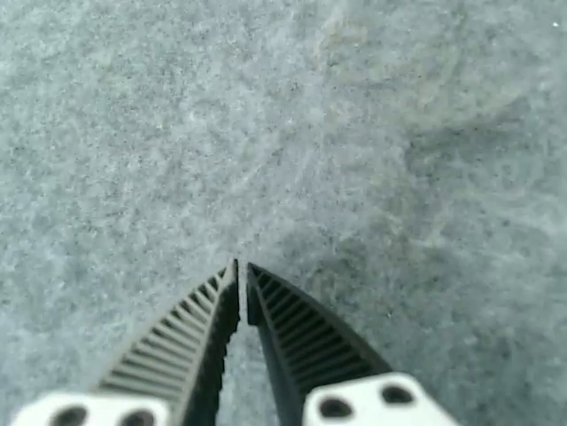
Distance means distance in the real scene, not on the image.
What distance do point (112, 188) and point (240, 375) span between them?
0.348 ft

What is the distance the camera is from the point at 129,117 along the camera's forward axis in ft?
0.65

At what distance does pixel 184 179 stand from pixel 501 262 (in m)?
0.14

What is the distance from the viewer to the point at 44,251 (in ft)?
0.63

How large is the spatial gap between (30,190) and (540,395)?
0.793 feet

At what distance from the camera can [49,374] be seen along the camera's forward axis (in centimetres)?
18.3

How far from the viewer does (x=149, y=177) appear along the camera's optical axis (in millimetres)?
192

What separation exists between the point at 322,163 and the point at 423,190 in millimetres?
45

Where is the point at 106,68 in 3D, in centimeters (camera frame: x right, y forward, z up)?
(-8.9, 20.5, 7.5)

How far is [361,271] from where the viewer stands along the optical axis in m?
0.17

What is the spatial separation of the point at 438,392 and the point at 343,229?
7.4cm

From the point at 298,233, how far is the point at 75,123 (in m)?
0.13

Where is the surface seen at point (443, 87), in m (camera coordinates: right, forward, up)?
(0.072, 0.178, 0.057)

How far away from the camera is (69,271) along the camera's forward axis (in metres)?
0.19

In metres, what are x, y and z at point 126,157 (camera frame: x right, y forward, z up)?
(-0.076, 0.195, 0.028)

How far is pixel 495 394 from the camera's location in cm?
15.4

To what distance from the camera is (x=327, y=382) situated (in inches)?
3.19

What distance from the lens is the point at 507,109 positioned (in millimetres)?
172
